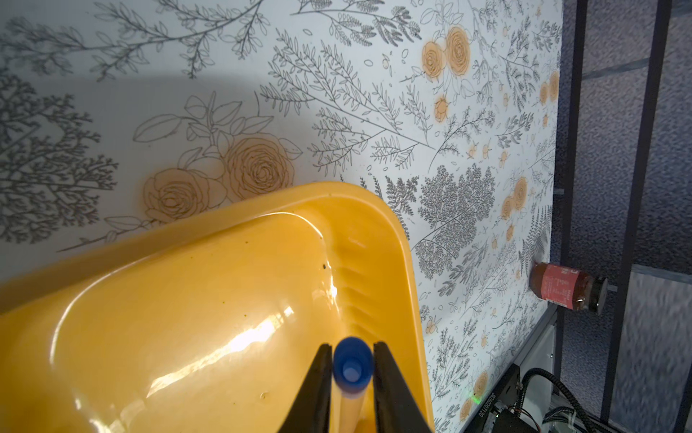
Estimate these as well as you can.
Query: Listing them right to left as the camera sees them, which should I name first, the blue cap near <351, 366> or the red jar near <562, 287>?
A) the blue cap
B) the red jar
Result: B
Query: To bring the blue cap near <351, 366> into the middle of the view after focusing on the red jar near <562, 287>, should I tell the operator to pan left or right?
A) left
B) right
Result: A
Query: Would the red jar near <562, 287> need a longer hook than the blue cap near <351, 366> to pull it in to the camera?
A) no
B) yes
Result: B
